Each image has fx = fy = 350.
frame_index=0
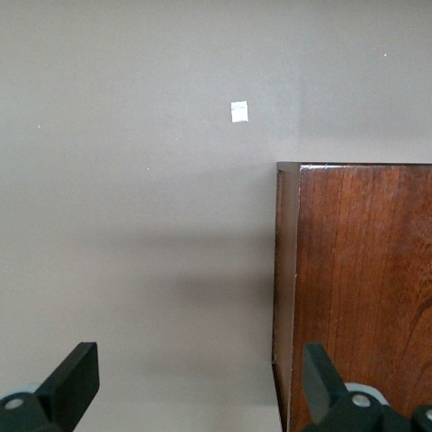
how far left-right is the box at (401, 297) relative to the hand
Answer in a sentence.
The sideways correction needed to align the end effector with the box at (401, 297) is 190 millimetres right.

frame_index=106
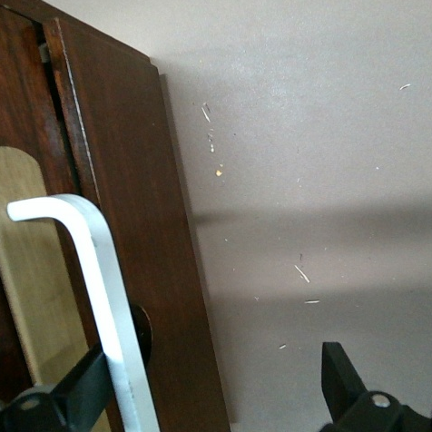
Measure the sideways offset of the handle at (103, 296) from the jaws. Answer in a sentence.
Seen from the wrist camera, the handle at (103, 296) is offset from the fingertips by 40 millimetres left.

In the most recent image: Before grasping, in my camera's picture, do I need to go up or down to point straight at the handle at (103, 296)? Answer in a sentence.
In my own camera frame, to point at the handle at (103, 296) I have to go up.

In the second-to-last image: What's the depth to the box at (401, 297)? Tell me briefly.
The depth of the box at (401, 297) is 351 millimetres.

